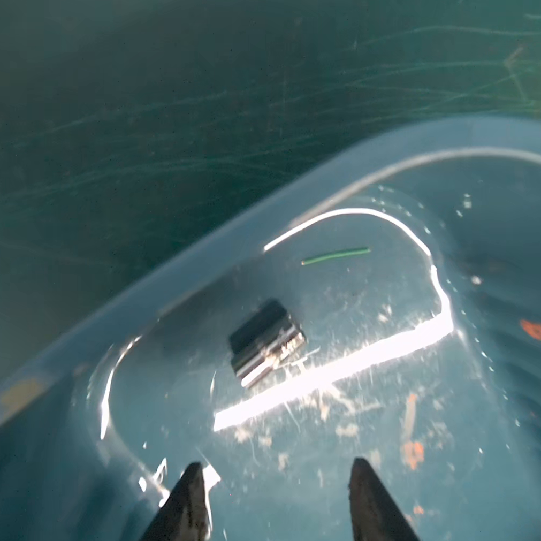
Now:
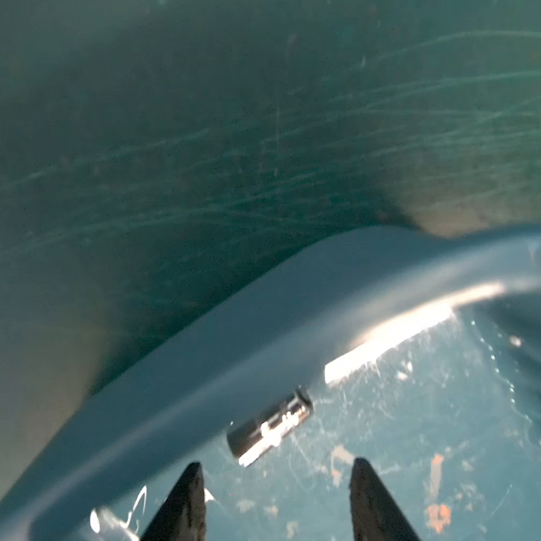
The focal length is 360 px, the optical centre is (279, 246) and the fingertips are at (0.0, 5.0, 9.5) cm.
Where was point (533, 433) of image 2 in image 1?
[494, 375]
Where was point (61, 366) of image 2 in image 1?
[87, 295]
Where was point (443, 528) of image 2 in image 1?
[417, 465]
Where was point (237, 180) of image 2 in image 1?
[249, 136]
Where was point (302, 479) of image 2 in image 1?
[293, 412]
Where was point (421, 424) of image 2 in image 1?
[399, 363]
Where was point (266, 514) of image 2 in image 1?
[261, 445]
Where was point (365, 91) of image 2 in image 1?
[356, 69]
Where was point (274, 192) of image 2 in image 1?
[279, 149]
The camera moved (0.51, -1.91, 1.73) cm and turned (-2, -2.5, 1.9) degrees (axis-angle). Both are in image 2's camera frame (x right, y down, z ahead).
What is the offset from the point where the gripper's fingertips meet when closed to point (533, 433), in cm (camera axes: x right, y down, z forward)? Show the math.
In image 1: (494, 375)
Lens distortion: small
Without the rotation = (494, 375) rotated by (2, 2.5, -1.9) degrees = (517, 357)
Shift in y = 357 - 433 = -76 px
Pixels from centre = 357 - 246 = 111 px
Depth = (focal length · move down - pixels from centre · move ahead) / shift = (360 · (-1.91) - 111 · 1.73) / (-76) = (-687.6 - 192.03) / (-76) = -879.63 / (-76) = 11.6 cm
Right of the camera ≈ 8.2 cm
Down from the camera ≈ 5.6 cm
From the fingertips = (right, down, depth) - fingertips = (8.2, 5.6, 11.6) - (0.0, 5.0, 9.5) = (8.2, 0.6, 2.1) cm
Is that point where the fingertips would close? no
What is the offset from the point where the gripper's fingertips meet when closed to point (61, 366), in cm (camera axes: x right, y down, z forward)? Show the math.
In image 1: (87, 295)
Lens distortion: small
Without the rotation = (87, 295) rotated by (2, 2.5, -1.9) degrees = (109, 287)
Shift in y = 287 - 366 = -79 px
Pixels from centre = 287 - 246 = 41 px
Depth = (focal length · move down - pixels from centre · move ahead) / shift = (360 · (-1.91) - 41 · 1.73) / (-79) = (-687.6 - 70.93) / (-79) = -758.53 / (-79) = 9.6 cm
Right of the camera ≈ -5.8 cm
Down from the camera ≈ 3.0 cm
From the fingertips = (right, down, depth) - fingertips = (-5.8, 3.0, 9.6) - (0.0, 5.0, 9.5) = (-5.8, -2.0, 0.1) cm
Is that point where the fingertips would close? no
